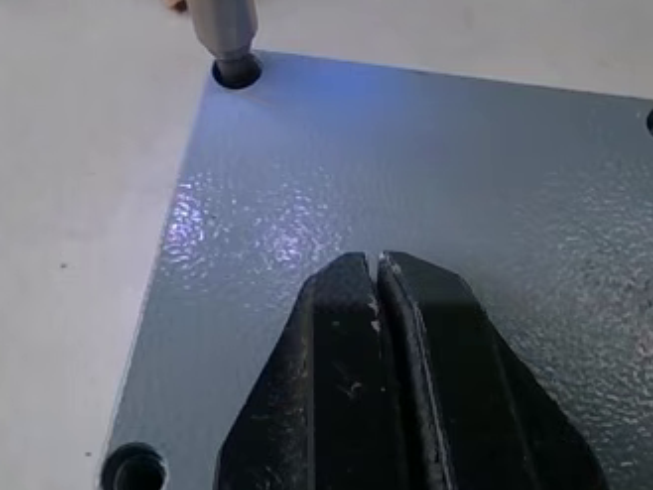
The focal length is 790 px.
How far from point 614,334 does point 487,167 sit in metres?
0.029

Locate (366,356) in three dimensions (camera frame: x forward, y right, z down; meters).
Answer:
(0.077, 0.004, 0.011)

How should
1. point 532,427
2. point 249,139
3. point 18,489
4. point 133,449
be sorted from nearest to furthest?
point 532,427
point 133,449
point 249,139
point 18,489

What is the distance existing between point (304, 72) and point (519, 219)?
4.0 cm

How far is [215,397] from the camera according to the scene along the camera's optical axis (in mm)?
96

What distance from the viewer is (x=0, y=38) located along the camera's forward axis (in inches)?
7.46

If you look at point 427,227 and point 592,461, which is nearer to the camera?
point 592,461

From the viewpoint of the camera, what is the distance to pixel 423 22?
20.0cm

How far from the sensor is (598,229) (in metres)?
0.109

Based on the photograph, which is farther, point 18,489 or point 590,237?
point 18,489

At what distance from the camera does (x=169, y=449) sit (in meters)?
0.093

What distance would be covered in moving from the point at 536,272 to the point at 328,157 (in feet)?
0.109

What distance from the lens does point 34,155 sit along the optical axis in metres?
0.175

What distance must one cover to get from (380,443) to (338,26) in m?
0.151

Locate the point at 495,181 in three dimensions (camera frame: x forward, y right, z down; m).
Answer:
(0.113, 0.024, -0.009)

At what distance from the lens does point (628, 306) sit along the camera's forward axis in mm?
104

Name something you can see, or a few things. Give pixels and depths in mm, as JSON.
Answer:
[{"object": "lid", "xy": [538, 252], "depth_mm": 107}]

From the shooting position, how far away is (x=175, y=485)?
0.299 feet
